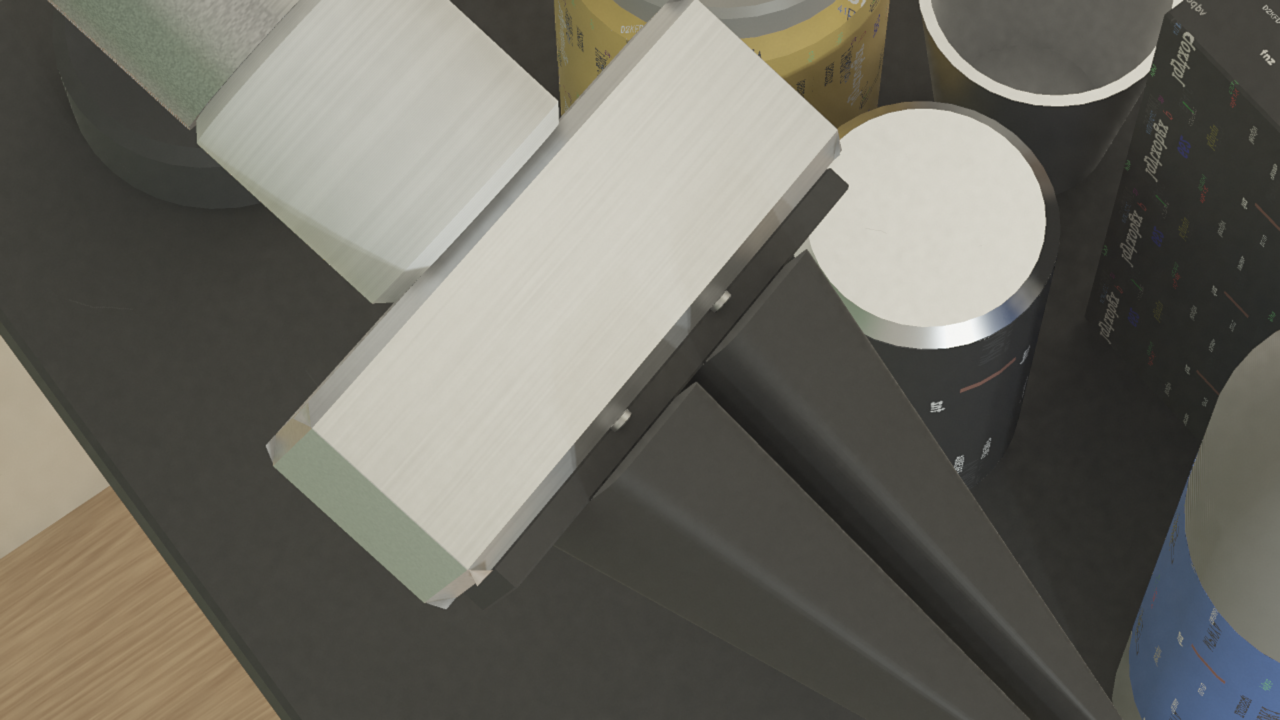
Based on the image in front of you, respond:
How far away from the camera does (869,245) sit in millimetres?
895

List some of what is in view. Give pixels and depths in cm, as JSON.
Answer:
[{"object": "cup", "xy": [1046, 65], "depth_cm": 104.4}]

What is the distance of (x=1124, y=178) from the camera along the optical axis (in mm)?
933

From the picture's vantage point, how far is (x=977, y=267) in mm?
893

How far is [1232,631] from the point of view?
32.68 inches

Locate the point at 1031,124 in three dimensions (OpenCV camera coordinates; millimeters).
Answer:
(102, -62, 970)

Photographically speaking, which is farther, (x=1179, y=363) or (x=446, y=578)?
(x=1179, y=363)

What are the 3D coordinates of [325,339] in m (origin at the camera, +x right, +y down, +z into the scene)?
(-0.086, -0.006, 1.019)

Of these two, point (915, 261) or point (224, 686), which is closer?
point (915, 261)

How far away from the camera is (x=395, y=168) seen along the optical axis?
691 millimetres

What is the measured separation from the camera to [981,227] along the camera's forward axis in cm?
89.7

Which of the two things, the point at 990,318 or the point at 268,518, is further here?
the point at 268,518

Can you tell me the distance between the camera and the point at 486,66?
0.701 metres

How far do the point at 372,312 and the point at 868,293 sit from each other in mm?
184

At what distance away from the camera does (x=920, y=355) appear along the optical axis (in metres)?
0.893

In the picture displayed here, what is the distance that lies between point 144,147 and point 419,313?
0.330 meters

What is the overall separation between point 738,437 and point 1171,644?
0.702 feet

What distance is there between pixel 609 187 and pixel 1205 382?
303 millimetres
